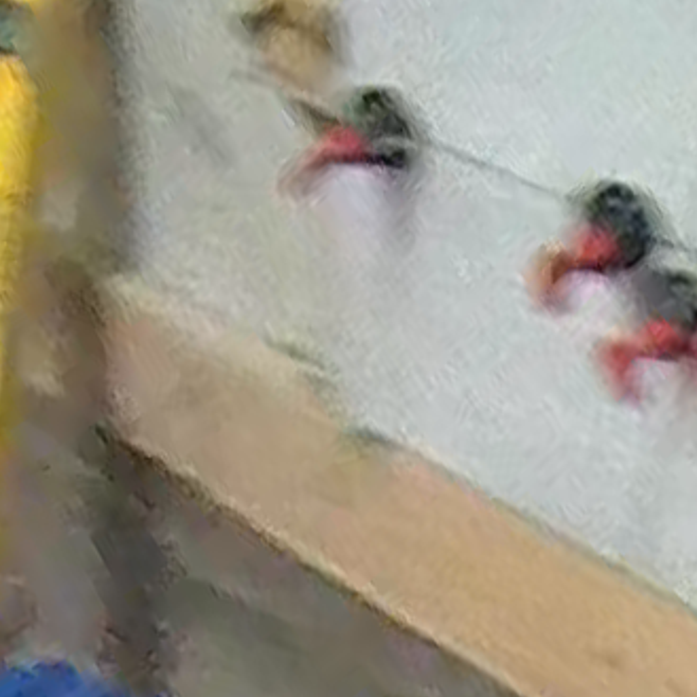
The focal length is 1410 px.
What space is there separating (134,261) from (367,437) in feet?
0.511

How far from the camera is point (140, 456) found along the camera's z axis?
0.785 m

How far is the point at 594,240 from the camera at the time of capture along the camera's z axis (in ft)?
1.567

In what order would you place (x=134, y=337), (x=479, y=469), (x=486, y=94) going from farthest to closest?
(x=134, y=337)
(x=479, y=469)
(x=486, y=94)

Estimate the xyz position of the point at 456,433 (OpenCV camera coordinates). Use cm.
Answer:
(4.5, 3.5, 58.6)

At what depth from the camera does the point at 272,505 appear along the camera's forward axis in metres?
0.708

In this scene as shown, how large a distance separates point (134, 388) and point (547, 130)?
33.8 cm

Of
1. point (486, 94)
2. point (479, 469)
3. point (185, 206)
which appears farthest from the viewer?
point (185, 206)

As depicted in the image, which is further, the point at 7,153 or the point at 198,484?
the point at 198,484

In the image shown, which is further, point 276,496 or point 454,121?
point 276,496

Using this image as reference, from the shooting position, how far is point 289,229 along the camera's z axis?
606mm

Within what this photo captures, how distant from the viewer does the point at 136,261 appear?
695mm

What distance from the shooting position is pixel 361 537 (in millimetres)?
677

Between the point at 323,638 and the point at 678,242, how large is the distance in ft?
1.395

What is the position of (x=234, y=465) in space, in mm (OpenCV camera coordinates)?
(-56, 57, 712)

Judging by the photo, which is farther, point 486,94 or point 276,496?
point 276,496

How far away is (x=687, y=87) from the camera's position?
0.433 meters

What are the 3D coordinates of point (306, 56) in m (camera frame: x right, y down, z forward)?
(-0.016, -0.112, 0.537)

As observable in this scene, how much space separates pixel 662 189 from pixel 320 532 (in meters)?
0.299

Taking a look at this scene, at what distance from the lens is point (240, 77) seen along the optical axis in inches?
23.48

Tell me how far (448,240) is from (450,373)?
0.215 ft

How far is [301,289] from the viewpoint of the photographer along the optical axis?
623mm

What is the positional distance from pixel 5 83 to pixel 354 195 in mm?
184
